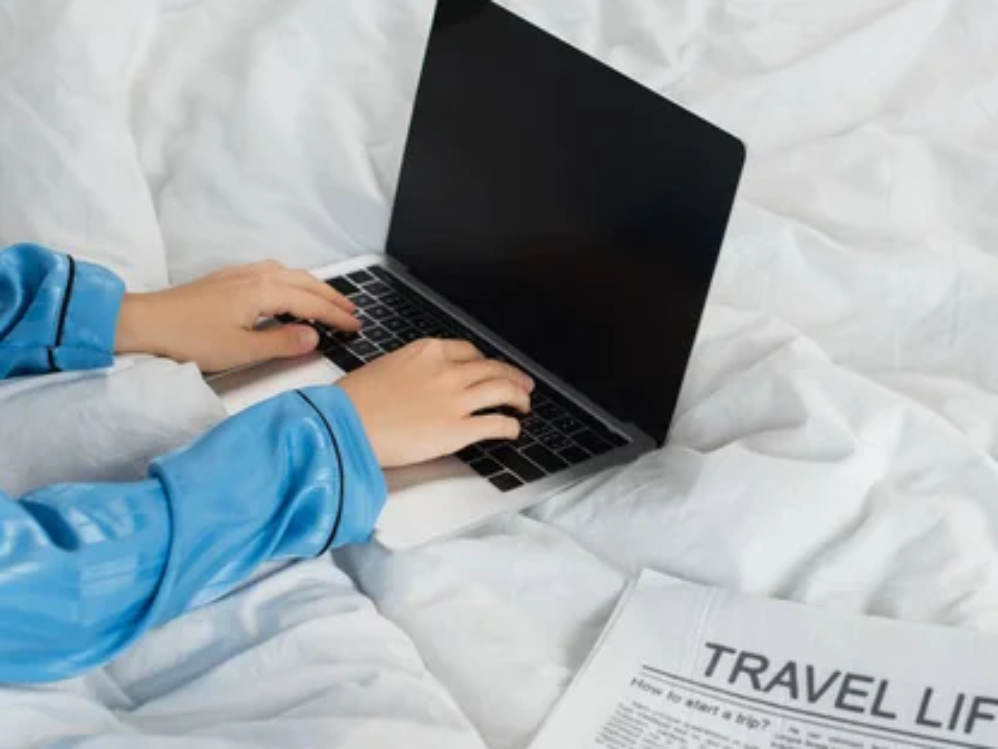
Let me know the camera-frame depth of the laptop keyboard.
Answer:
~1.72 m
